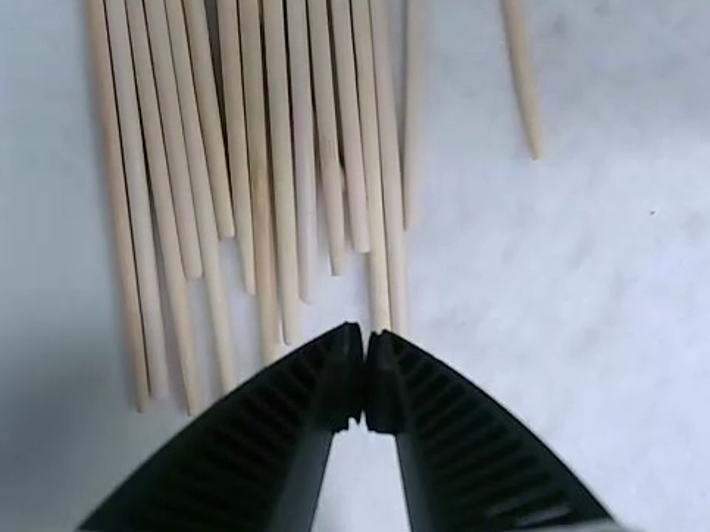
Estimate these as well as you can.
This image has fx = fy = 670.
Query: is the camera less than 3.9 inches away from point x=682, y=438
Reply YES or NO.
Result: NO
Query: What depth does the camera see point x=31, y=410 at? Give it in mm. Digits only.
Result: 202
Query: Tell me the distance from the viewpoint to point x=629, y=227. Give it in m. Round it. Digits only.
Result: 0.21
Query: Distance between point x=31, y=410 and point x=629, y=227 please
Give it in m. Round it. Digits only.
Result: 0.19
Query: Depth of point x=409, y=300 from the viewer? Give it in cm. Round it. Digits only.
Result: 20
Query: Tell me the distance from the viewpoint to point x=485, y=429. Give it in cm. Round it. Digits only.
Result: 10
